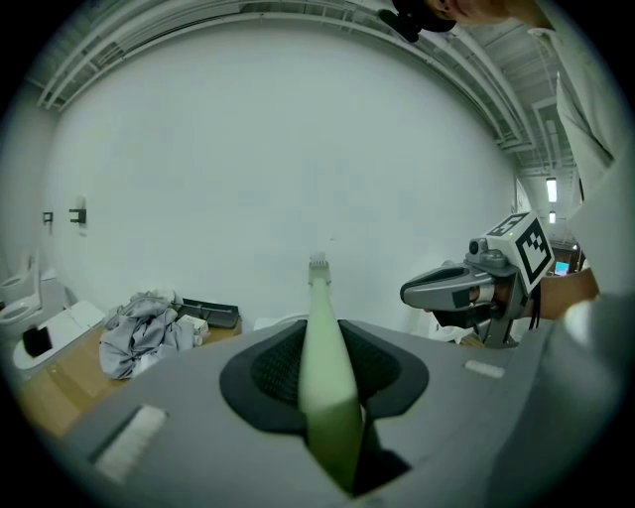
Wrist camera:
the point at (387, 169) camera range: 62.6cm
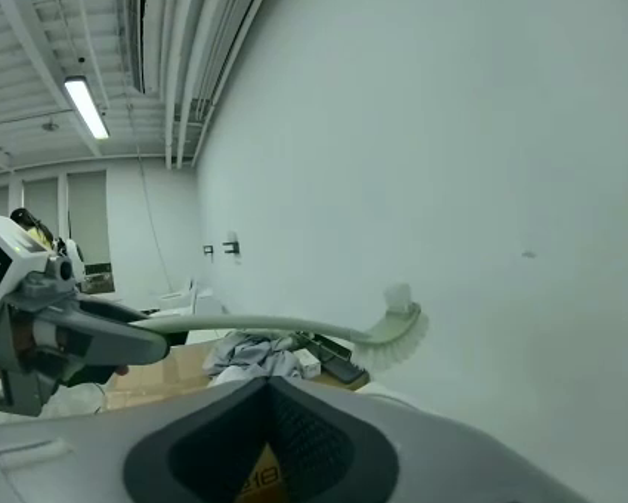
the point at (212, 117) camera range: 208.2cm
